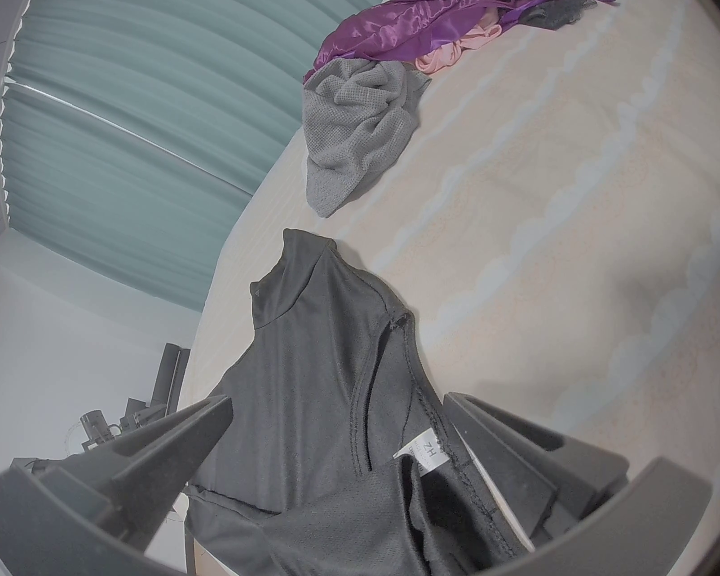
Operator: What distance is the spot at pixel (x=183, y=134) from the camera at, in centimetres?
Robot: 102.8 centimetres
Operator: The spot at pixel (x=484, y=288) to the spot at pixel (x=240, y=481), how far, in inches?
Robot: 13.0 inches
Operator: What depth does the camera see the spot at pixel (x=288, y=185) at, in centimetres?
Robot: 55.0 centimetres
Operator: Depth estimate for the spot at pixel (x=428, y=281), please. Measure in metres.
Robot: 0.157 metres
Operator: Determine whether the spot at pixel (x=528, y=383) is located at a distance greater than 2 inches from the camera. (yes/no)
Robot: Yes
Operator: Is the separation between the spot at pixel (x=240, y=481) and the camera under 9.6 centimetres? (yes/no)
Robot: No
